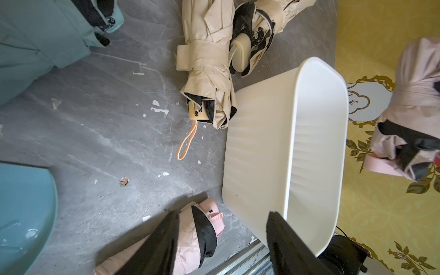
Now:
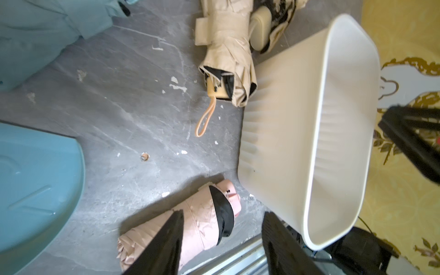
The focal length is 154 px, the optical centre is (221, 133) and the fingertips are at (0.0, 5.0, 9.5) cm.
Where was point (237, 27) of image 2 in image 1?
[216, 55]
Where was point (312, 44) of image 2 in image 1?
[285, 80]
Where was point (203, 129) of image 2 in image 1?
[185, 152]
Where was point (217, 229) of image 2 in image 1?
[199, 253]
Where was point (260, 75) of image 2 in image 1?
[240, 100]
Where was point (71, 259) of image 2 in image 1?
out of view
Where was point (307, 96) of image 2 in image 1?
[281, 125]
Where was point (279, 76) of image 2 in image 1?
[256, 103]
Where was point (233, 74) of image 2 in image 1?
[213, 99]
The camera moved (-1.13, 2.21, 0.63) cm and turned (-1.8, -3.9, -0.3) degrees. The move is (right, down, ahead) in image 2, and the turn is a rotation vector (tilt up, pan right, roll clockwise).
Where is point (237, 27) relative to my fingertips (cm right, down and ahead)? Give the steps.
Match in image 1: (216, 55)
Lens distortion: small
Without the rotation = (216, 55) rotated by (1.8, 3.9, 0.3) degrees = (227, 49)
Shift in y = 49 - 27 = 22 px
Pixels from centre = 49 - 133 = -84 px
Depth = (focal length * move down - pixels from centre * move ahead) / shift = (154 * 2.21 - (-84) * 0.63) / 22 = (340.34 - (-52.92)) / 22 = 393.26 / 22 = 17.9 cm
Right of the camera: about 1.9 cm
Down from the camera: about -11.6 cm
Offset = (right, down, depth) - fingertips = (1.9, -11.6, 17.9) - (0.0, 5.0, 9.5) = (1.9, -16.6, 8.4) cm
Between the fingers? no
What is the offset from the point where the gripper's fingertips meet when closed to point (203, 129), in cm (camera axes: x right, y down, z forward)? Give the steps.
Match in image 1: (185, 152)
Lens distortion: small, but non-square pixels can throw off triangulation
Depth by eye: about 20.4 cm
Right of the camera = (x - centre x) * depth / focal length = (203 - 221) * 20.4 / 154 = -2.4 cm
Down from the camera = (y - centre y) * depth / focal length = (129 - 133) * 20.4 / 154 = -0.5 cm
Offset = (right, down, depth) - fingertips = (-2.4, -0.5, 20.4) - (0.0, 5.0, 9.5) = (-2.4, -5.5, 10.9) cm
Between the fingers? no
